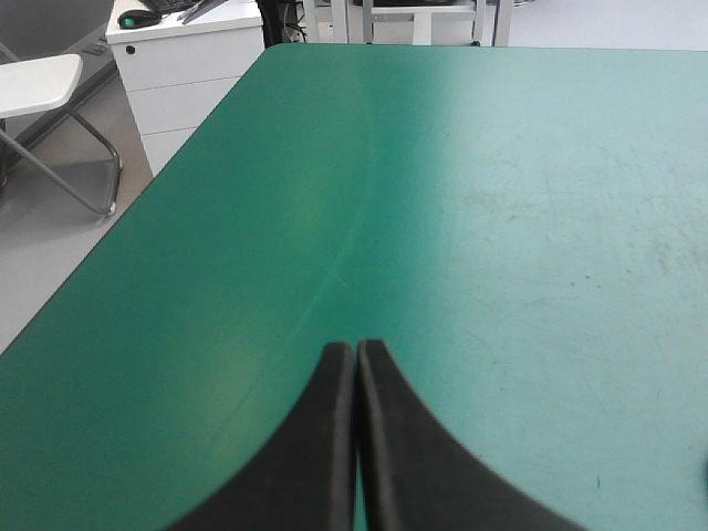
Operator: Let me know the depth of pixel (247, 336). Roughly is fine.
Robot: 35 cm.
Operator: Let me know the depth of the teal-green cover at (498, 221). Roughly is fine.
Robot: 44 cm.
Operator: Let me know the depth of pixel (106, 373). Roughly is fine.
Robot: 34 cm.
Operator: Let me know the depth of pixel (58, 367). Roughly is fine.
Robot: 34 cm.
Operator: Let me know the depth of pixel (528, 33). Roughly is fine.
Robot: 212 cm.
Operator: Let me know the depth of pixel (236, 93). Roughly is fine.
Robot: 64 cm.
